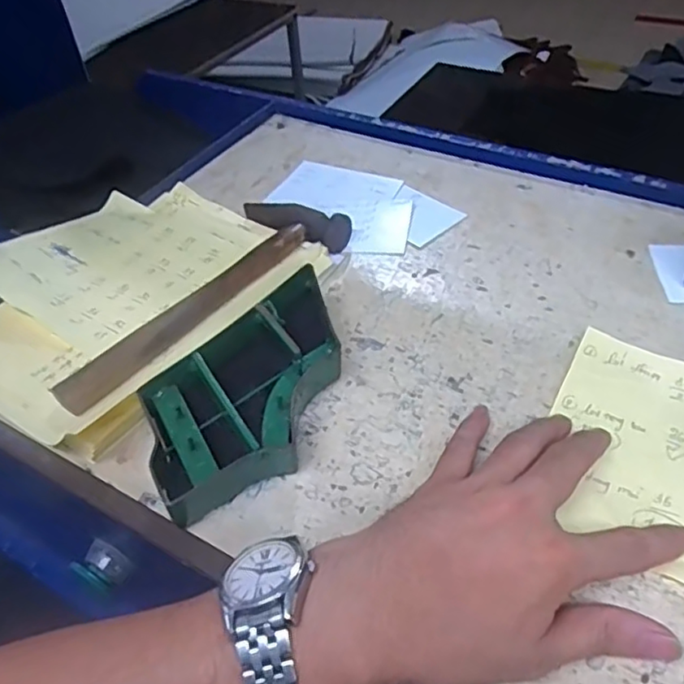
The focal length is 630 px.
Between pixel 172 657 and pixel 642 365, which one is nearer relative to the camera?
pixel 172 657

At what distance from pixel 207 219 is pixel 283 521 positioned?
288 millimetres

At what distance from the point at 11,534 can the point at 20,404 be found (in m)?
0.232

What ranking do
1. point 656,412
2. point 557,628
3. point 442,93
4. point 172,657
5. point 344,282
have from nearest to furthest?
point 172,657 < point 557,628 < point 656,412 < point 344,282 < point 442,93

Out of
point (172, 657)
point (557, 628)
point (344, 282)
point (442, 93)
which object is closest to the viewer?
point (172, 657)

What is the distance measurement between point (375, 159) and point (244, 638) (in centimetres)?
46.8

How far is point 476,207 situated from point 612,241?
0.113m

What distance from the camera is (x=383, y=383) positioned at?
1.323ft

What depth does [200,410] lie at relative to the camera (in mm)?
368

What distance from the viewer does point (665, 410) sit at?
0.373 meters

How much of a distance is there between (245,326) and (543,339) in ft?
0.653

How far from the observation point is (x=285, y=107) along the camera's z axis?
690 mm

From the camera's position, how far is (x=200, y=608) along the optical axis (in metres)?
0.258

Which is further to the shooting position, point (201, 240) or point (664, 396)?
point (201, 240)

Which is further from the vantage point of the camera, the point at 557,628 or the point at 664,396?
the point at 664,396

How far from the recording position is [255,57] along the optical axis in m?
2.314

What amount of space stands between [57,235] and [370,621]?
0.406 meters

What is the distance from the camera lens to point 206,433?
1.192 feet

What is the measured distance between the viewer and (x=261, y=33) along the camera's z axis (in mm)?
2289

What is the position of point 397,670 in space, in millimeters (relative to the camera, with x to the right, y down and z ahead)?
(22, 129, 246)

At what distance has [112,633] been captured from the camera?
257 mm

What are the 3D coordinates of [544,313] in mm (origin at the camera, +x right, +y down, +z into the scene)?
(143, -20, 441)

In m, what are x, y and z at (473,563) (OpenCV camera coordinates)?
(0.055, 0.092, 0.260)
